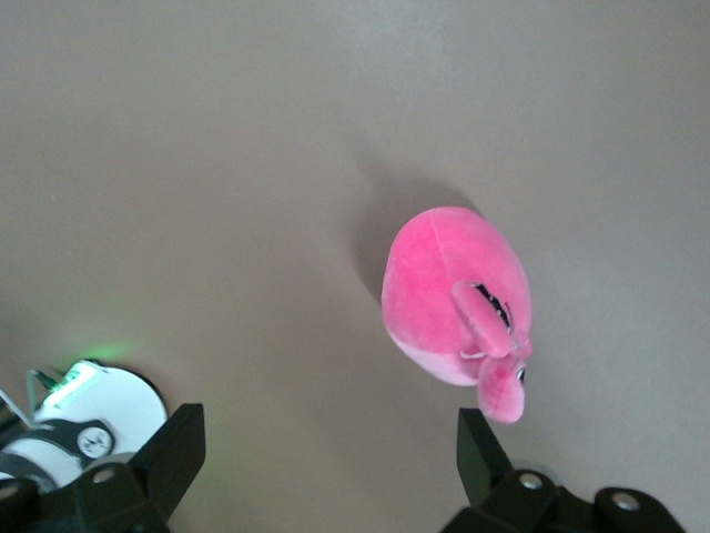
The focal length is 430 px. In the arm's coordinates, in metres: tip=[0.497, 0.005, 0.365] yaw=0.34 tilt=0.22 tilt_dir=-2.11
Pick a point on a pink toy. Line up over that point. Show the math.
Pink toy: at (457, 311)
Where the gripper would land: (392, 275)
Error right in the image ≈ 0.058 m
Error up in the image ≈ -0.014 m
Image right, in the arm's axes = (cos(yaw), sin(yaw)) = (cos(0.34), sin(0.34)) = (0.943, 0.333)
Image up, in the arm's axes = (-sin(yaw), cos(yaw)) = (-0.333, 0.943)
Move = error right × image right + error up × image up = 0.058 × (0.943, 0.333) + (-0.014) × (-0.333, 0.943) = (0.059, 0.006) m
Goal = tip + move = (0.497, 0.005) + (0.059, 0.006) = (0.556, 0.011) m
Length of the move = √(0.059² + 0.006²) = 0.059 m
Lined up to begin with (within 0.02 m)? 0.059 ≥ 0.02, so no
